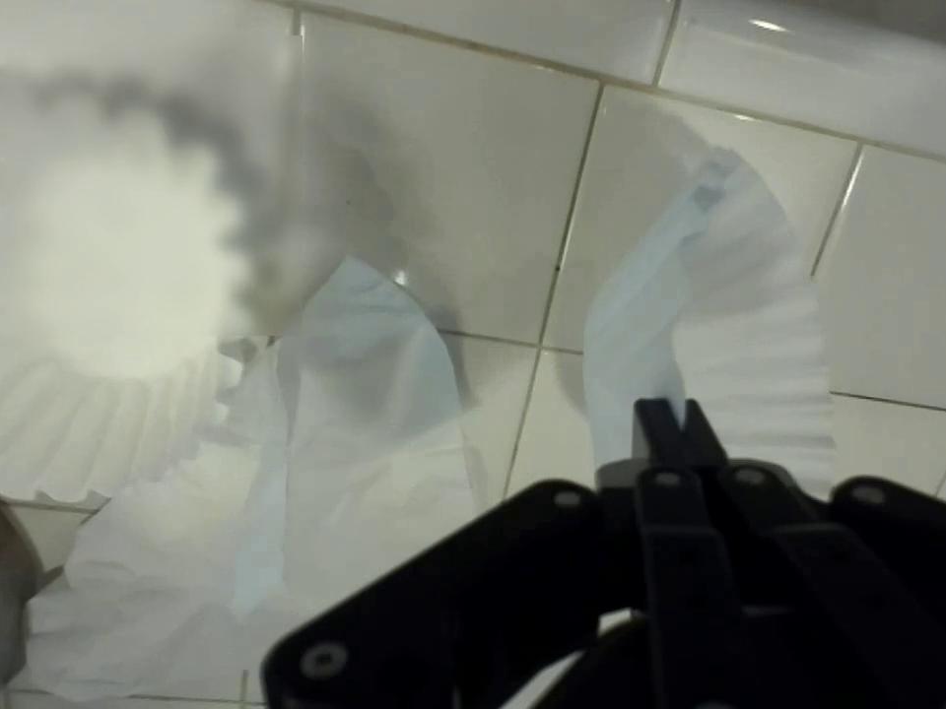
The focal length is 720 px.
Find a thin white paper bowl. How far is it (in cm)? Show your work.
Position in the image: (77, 272)
Endpoints: (75, 92), (75, 499)
Size in the image = 499 - 92 = 407 px
True size: about 14.9 cm
Distance = focal length * true size / size in the image = 720 * 14.9 / 407 = 26.4 cm
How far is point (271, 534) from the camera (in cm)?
33.8
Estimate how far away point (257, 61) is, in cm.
26.4
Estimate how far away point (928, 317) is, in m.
0.339
